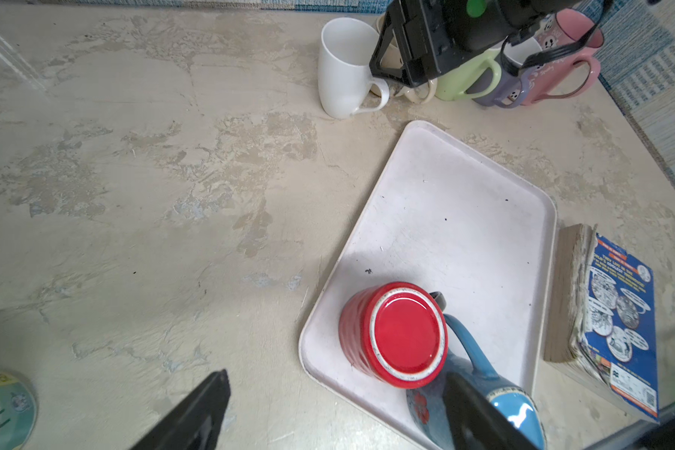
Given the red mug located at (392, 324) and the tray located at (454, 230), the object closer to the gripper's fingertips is the red mug.
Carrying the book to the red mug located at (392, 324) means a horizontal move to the left in the frame.
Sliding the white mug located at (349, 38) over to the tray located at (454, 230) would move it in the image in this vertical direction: down.
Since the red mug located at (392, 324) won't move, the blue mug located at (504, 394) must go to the left in the image to meet it.
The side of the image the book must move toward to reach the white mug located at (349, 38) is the left.
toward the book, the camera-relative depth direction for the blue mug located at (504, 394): farther
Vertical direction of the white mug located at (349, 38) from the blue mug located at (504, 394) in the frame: up
